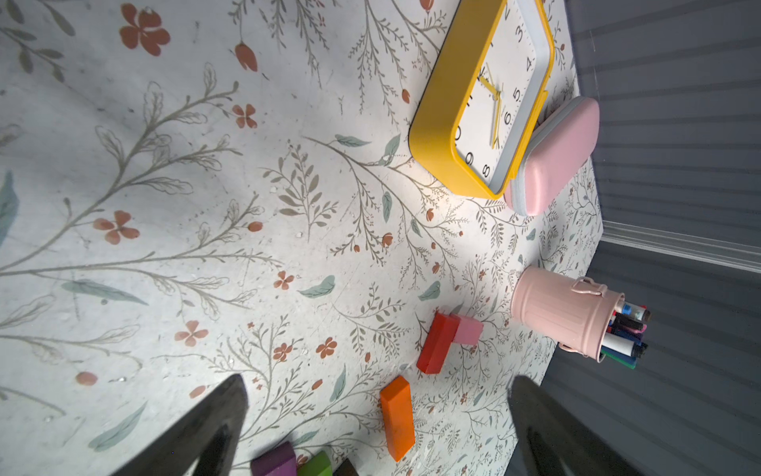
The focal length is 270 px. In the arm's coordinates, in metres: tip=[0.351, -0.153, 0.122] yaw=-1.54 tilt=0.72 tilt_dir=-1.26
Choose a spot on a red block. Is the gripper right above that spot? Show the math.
Red block: at (435, 344)
Spot straight below the gripper: (276, 286)
Gap right in the picture ≈ 0.150 m
Gap up in the picture ≈ -0.105 m
Picture right, in the arm's axes = (cos(yaw), sin(yaw)) = (cos(-1.54), sin(-1.54)) = (0.031, -1.000)
Picture up, in the arm's axes = (-sin(yaw), cos(yaw)) = (1.000, 0.031)
Move = gap right × picture right + gap up × picture up = 0.150 × (0.031, -1.000) + (-0.105) × (1.000, 0.031) = (-0.100, -0.153) m
Goal = tip + move = (0.351, -0.153) + (-0.100, -0.153) = (0.251, -0.306) m
Length of the move = √((-0.100)² + (-0.153)²) = 0.183 m
Lined up (within 0.02 m)? 0.183 ≥ 0.02, so no
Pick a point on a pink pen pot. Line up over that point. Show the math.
Pink pen pot: at (563, 313)
Spot straight below the gripper: (276, 286)
Gap right in the picture ≈ 0.343 m
Gap up in the picture ≈ -0.119 m
Picture right, in the arm's axes = (cos(yaw), sin(yaw)) = (cos(-1.54), sin(-1.54)) = (0.031, -1.000)
Picture up, in the arm's axes = (-sin(yaw), cos(yaw)) = (1.000, 0.031)
Move = gap right × picture right + gap up × picture up = 0.343 × (0.031, -1.000) + (-0.119) × (1.000, 0.031) = (-0.108, -0.347) m
Goal = tip + move = (0.351, -0.153) + (-0.108, -0.347) = (0.243, -0.500) m
Length of the move = √((-0.108)² + (-0.347)²) = 0.363 m
Lined up before the move (within 0.02 m)? 0.363 ≥ 0.02, so no
